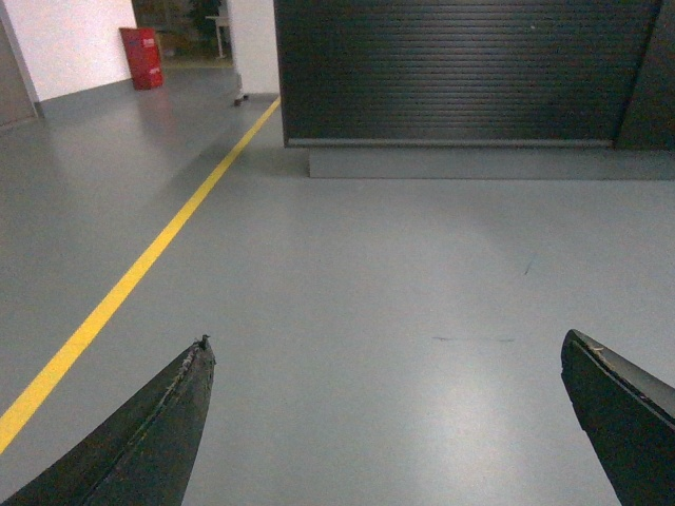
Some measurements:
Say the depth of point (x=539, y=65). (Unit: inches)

60.1 in

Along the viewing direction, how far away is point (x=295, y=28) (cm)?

148.8 cm

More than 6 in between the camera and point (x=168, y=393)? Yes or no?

No

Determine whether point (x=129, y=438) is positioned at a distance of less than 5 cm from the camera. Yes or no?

No

